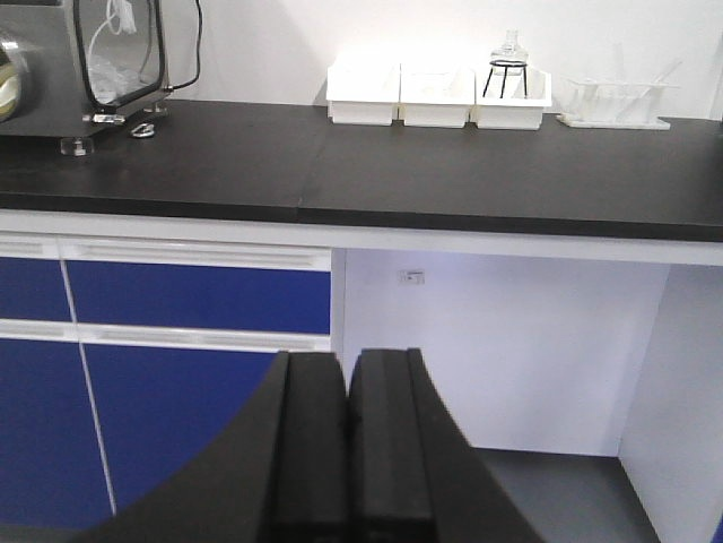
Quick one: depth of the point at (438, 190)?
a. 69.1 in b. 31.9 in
b.
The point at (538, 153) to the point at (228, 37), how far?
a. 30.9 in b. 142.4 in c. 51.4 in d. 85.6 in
a.
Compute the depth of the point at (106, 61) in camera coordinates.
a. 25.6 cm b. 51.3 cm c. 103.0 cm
c.
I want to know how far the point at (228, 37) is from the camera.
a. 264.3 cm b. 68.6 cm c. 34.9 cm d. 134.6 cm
d.
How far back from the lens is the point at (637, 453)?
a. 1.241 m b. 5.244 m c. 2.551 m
a.
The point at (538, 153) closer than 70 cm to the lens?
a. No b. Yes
a.
